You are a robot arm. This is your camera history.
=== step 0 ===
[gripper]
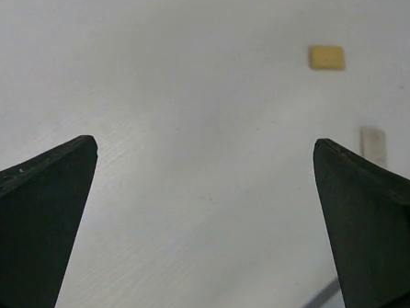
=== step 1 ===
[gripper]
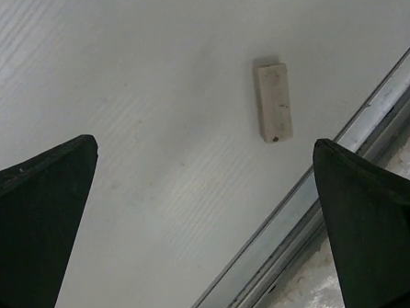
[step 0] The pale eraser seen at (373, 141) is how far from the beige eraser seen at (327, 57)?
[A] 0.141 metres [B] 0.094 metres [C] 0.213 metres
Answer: [B]
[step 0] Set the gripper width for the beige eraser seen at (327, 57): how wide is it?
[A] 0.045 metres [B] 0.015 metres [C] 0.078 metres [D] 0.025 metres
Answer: [D]
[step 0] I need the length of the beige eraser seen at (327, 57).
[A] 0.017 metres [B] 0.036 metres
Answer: [B]
